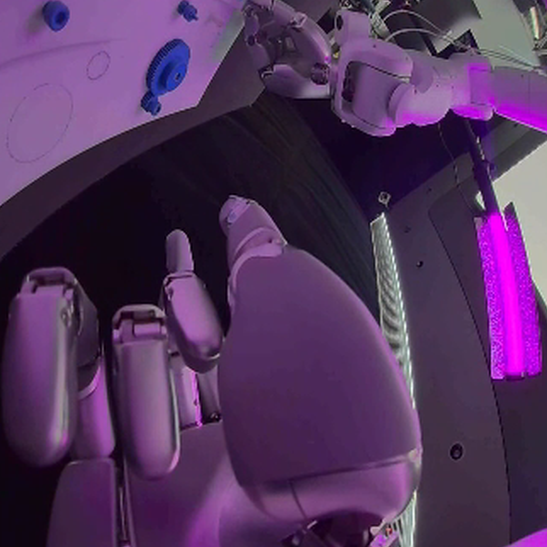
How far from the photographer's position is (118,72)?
14.4 cm

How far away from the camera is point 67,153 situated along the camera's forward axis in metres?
0.148

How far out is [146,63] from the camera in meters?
0.168

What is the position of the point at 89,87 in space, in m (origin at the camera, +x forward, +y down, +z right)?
(0.126, -0.129, -0.147)

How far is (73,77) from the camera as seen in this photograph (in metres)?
0.105

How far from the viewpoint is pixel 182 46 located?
0.599 ft

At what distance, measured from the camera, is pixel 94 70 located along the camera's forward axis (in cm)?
11.9

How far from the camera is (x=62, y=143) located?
13.5 cm

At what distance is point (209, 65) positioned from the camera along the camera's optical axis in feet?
0.873

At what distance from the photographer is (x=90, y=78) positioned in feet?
0.401

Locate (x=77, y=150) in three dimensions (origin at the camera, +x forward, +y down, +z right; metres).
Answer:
(0.159, -0.101, -0.187)

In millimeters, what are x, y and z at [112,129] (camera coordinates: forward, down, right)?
(190, -129, -168)
